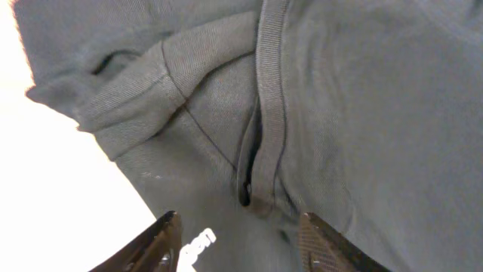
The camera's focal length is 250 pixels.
Question: how far is the grey garment at pixel (358, 83) in front of gripper along the direction its pointing
Round it. Reply in plain English.
Answer: In the pointing direction, the distance still to close between the jaws and the grey garment at pixel (358, 83) is 11 cm.

Question: How far do the fingertips need to slide left or right to match up with the grey garment at pixel (358, 83)? Round it. Reply in plain English.
Answer: Compared with the fingertips, the grey garment at pixel (358, 83) sits off to the side by 9 cm right.

Question: What's the gripper-frame vertical offset between the gripper's line and the grey garment at pixel (358, 83)? Round it. Reply in plain English.
Answer: The vertical component of the grey garment at pixel (358, 83)'s offset from the gripper axis, in the wrist image, is 3 cm up.

